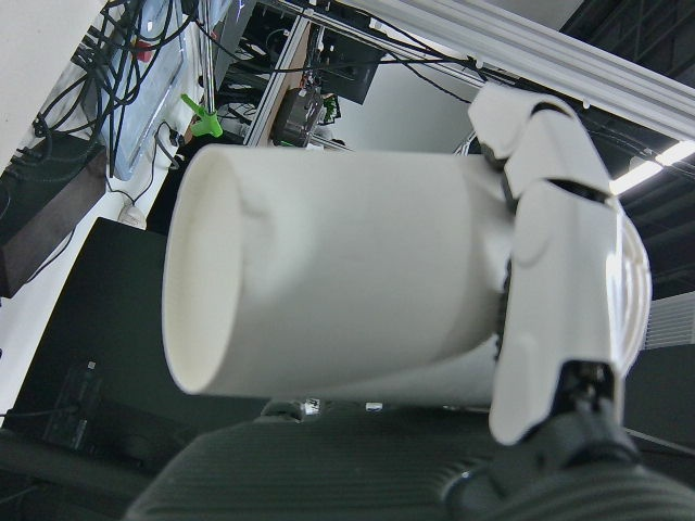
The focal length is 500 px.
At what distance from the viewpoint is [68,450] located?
50.7 centimetres

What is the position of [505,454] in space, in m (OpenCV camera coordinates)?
(0.027, 0.032, 0.085)

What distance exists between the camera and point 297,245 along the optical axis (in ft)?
0.442

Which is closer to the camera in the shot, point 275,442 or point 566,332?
point 566,332

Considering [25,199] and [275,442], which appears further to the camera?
[25,199]

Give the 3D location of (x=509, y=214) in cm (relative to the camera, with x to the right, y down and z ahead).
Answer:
(3.9, -1.2, 12.2)

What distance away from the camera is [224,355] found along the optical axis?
141 mm

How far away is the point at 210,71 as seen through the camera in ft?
3.458

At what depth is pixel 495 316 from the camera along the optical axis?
11.9 cm

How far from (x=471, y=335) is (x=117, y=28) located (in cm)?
69.9

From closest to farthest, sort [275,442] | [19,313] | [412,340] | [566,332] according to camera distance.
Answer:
[566,332] → [275,442] → [412,340] → [19,313]

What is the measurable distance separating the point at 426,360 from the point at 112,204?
92.8 centimetres

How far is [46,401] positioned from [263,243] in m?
0.592

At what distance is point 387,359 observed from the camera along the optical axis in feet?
0.464

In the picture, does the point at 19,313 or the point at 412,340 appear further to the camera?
the point at 19,313

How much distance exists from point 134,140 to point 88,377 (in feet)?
1.407

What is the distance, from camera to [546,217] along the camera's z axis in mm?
88

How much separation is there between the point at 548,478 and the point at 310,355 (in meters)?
0.080

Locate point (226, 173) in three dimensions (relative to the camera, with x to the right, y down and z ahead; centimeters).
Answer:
(-3.2, -2.4, 13.3)

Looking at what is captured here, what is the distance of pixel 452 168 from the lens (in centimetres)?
13.8

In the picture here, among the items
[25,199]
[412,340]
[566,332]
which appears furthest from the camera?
[25,199]

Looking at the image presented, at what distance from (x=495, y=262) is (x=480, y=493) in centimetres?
5.5

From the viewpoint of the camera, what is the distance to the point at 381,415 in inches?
6.05
